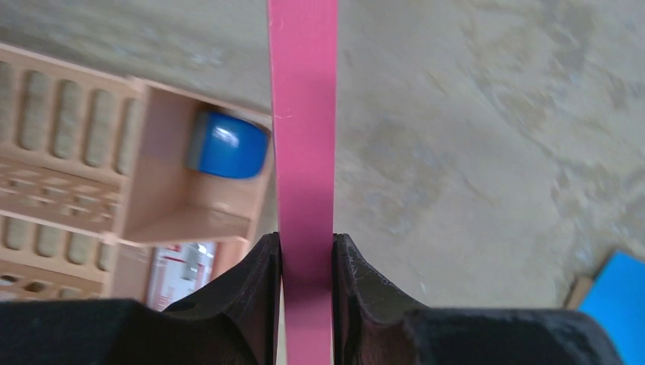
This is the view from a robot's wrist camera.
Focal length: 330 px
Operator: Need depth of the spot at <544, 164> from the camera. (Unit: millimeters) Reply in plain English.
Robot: I'd say 258 millimeters.
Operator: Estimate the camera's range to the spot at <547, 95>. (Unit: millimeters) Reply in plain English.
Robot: The camera is 249 millimeters from the spot at <547, 95>.
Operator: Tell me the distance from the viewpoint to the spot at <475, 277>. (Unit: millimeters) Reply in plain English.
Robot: Around 272 millimeters.
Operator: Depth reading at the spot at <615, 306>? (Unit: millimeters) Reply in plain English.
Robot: Approximately 274 millimeters.
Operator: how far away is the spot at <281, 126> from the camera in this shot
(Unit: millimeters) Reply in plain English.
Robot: Around 100 millimeters.
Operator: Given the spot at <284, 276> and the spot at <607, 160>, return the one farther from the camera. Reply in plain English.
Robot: I'd go with the spot at <607, 160>.
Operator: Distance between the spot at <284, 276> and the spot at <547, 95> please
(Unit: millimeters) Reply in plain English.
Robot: Around 248 millimeters.
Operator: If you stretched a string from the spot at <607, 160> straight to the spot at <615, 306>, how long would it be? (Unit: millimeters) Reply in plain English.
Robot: Looks like 125 millimeters.
